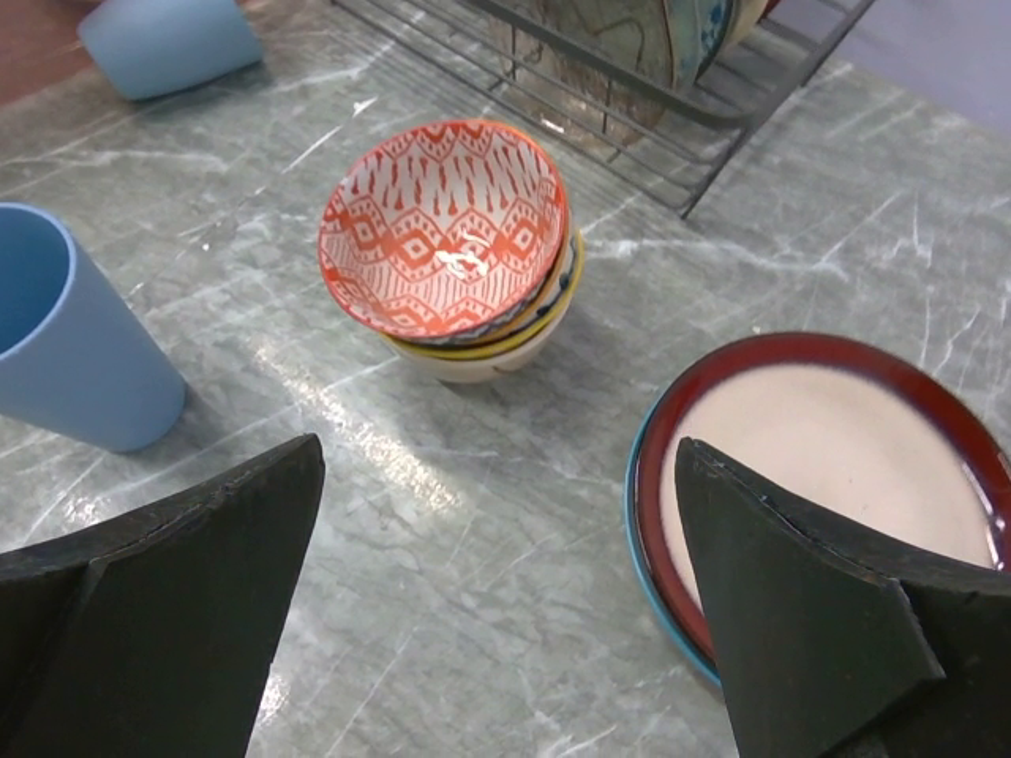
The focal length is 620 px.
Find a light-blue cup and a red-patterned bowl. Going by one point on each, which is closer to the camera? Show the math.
Light-blue cup: at (155, 48), depth: about 43.2 cm
Red-patterned bowl: at (444, 228), depth: about 33.6 cm
Depths: 33.6 < 43.2
Closer: red-patterned bowl
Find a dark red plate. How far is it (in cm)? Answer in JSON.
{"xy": [939, 406], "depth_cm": 34.5}
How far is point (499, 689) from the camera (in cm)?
30.6
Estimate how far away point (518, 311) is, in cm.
28.0
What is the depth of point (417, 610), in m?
0.322
